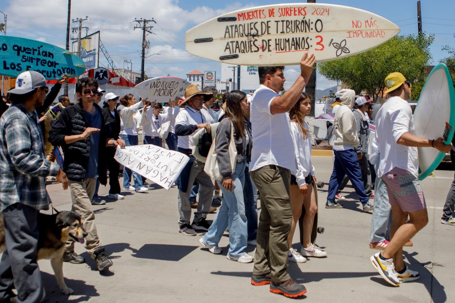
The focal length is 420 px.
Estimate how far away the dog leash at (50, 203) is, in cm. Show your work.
Edge pixels: (47, 190), (53, 214)
Physical size: about 20.6 cm
Size in the image = sqrt((53 - 47)^2 + (214 - 190)^2) = 25 px
Depth = focal length * physical size / size in the image = 420 * 20.6 / 25 = 346.1 cm
